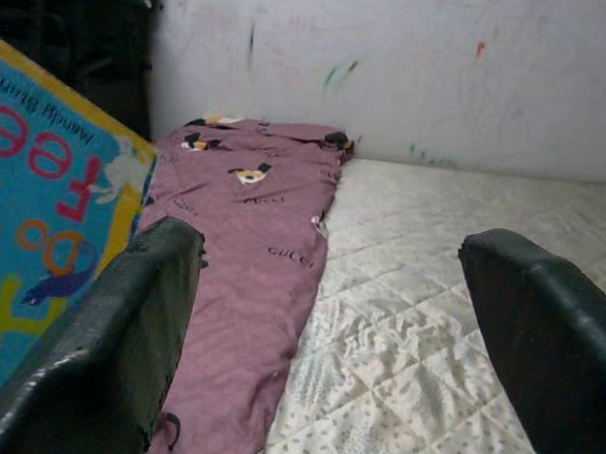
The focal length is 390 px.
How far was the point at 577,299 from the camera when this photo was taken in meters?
0.066

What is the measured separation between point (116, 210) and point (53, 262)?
2.09 inches

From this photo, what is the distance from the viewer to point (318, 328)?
62.4 cm

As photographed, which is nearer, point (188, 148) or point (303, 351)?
point (303, 351)

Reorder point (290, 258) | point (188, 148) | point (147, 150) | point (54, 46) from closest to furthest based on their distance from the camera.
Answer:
point (147, 150) → point (290, 258) → point (54, 46) → point (188, 148)

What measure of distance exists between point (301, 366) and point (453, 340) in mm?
246

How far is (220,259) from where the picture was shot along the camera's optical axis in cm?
74.1

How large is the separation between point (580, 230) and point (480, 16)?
2.223 ft

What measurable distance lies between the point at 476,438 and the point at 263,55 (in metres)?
1.212

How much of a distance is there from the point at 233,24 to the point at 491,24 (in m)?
0.795

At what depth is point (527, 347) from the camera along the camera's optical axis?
75 mm

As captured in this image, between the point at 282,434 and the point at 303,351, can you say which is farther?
the point at 303,351

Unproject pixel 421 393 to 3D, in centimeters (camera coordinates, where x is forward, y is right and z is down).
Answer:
(52.5, 15.7, 22.2)

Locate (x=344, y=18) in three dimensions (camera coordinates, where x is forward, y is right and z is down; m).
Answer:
(1.217, 0.129, -0.648)

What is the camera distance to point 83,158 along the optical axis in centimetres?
24.5

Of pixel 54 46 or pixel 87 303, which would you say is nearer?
pixel 87 303

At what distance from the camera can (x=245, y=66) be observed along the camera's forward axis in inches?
51.99

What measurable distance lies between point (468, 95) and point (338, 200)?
0.591m

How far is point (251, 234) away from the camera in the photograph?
32.46 inches

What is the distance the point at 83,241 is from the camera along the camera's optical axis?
0.242m

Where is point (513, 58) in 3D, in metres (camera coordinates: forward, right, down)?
(1.188, 0.637, -0.511)

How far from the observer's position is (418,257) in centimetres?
83.1

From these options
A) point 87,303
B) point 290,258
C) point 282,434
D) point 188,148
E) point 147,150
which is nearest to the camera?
point 87,303
